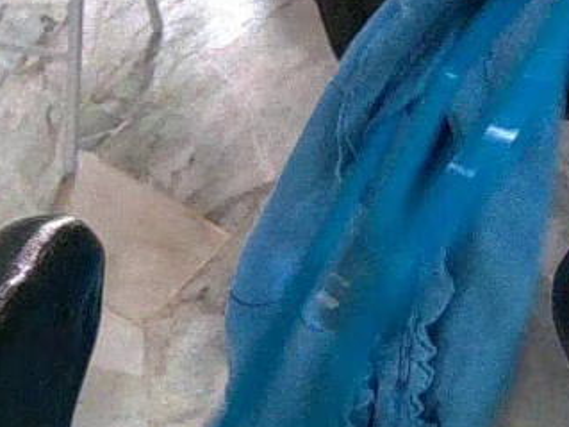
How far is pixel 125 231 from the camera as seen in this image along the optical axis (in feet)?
3.581

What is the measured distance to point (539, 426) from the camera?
2.894 feet

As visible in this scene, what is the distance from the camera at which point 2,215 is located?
43.64 inches

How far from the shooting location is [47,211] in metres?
1.115

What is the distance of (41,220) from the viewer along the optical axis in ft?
0.308

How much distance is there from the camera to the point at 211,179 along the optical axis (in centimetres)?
116.7

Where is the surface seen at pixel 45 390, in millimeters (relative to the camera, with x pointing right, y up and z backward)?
(-27, -20, -80)

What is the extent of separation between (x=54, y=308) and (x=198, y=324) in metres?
0.931

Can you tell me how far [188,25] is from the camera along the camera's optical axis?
143.8 centimetres

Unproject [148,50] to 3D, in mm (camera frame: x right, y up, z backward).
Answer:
(-259, 309, -1379)

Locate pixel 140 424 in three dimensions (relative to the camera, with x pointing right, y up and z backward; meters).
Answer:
(-0.181, -0.263, -0.904)

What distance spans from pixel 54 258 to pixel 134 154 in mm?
1139

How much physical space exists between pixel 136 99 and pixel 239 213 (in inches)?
12.76

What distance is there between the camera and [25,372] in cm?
7.4

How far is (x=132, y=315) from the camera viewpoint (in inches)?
39.29
